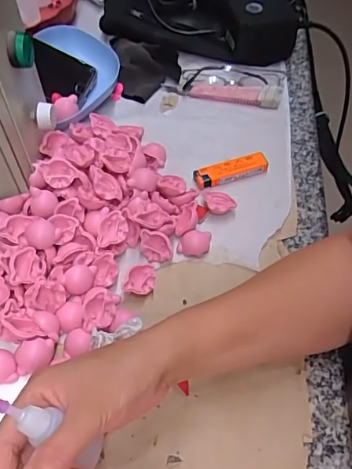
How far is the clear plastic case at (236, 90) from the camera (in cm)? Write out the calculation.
Opposite edges: (180, 78), (283, 91)
Physical size ≈ 13.2 cm
Size in pixels = √((283 − 180)² + (91 − 78)²) = 104 px
Focal length ≈ 450 px
Depth = focal length × physical size ÷ size in pixels = 450 × 13.2 ÷ 104 = 57.1 cm
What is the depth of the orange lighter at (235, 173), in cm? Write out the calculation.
Opposite edges: (193, 181), (267, 159)
Physical size ≈ 8.4 cm
Size in pixels = √((267 − 193)² + (181 − 159)²) = 77 px
Depth = focal length × physical size ÷ size in pixels = 450 × 8.4 ÷ 77 = 49.1 cm
